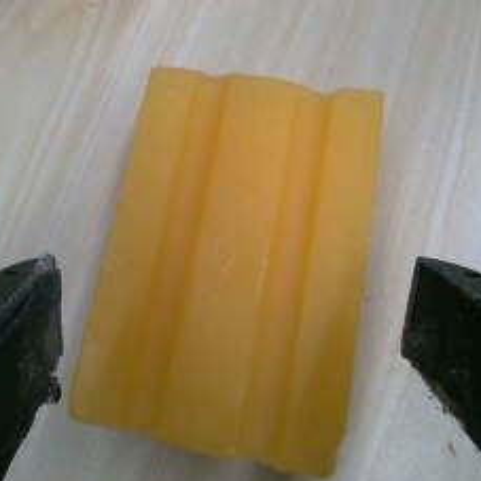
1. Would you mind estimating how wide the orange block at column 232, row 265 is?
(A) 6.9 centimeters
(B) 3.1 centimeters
(A) 6.9 centimeters
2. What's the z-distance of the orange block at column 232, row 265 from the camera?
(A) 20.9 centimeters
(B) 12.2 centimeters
(B) 12.2 centimeters
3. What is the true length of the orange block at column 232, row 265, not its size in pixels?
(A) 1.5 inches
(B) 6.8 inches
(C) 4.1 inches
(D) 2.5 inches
(C) 4.1 inches
